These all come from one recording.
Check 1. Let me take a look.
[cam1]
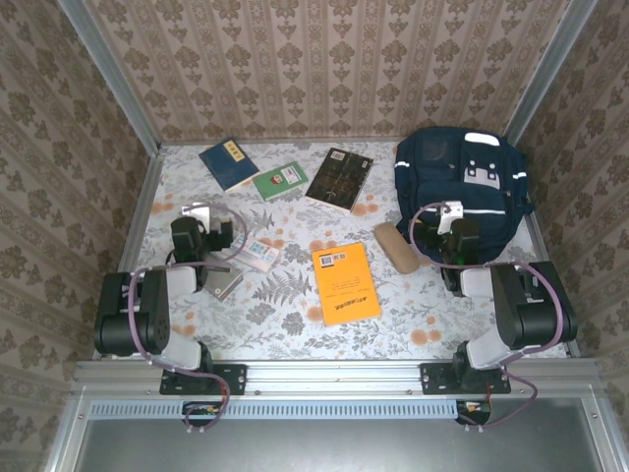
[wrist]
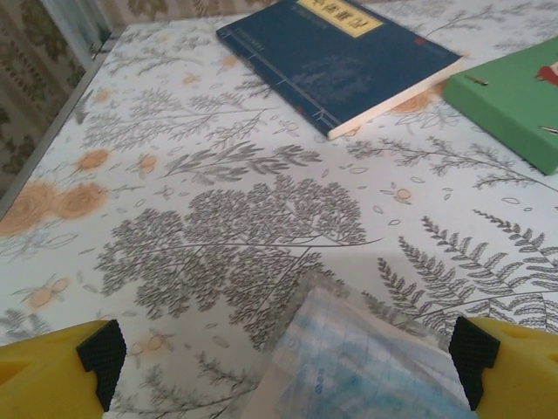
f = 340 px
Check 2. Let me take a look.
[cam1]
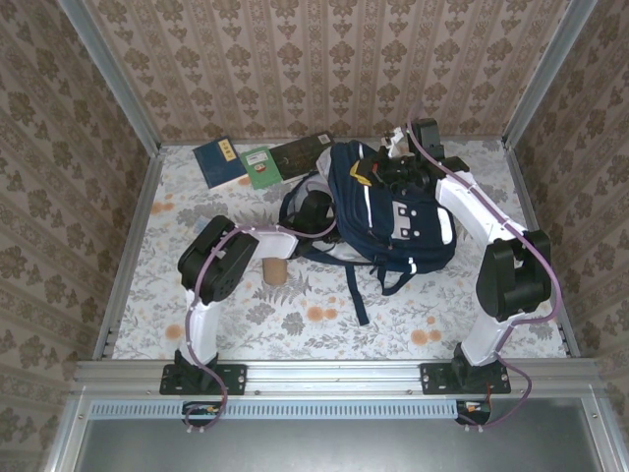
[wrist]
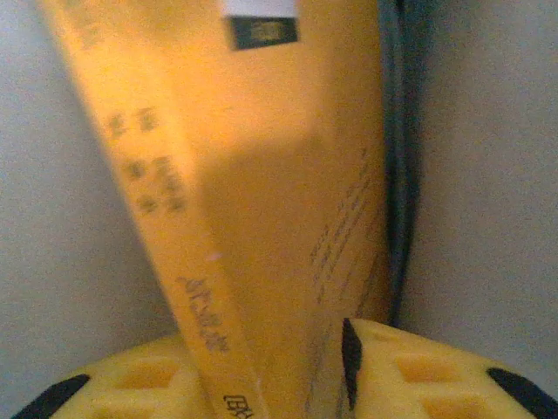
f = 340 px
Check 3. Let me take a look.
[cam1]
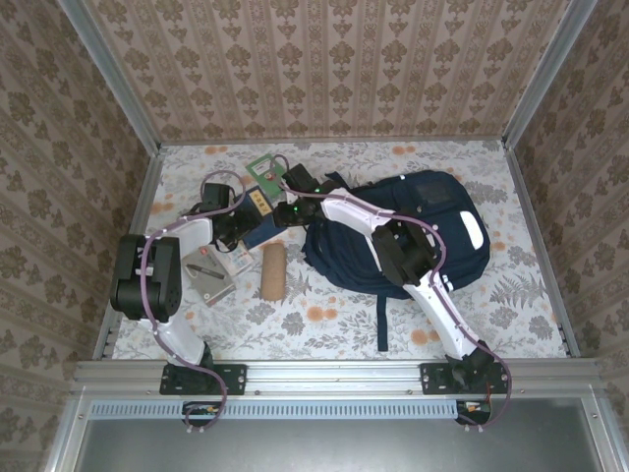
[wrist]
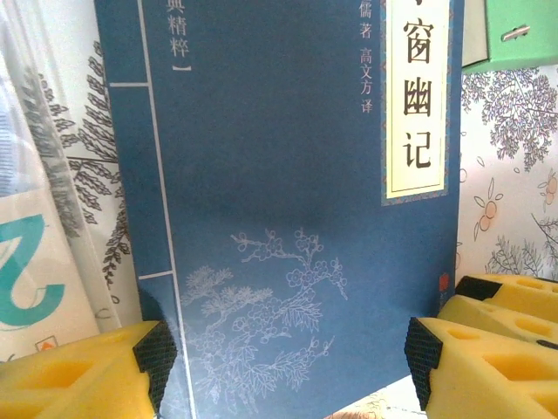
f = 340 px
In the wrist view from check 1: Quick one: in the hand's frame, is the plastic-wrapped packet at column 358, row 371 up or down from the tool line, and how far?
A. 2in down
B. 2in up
A
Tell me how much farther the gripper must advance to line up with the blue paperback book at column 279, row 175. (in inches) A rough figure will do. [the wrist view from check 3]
1in
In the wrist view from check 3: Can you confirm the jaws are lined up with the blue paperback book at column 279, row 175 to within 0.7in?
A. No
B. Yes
A
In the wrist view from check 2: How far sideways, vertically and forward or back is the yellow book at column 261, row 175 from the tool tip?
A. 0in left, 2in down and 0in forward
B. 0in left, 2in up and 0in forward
B
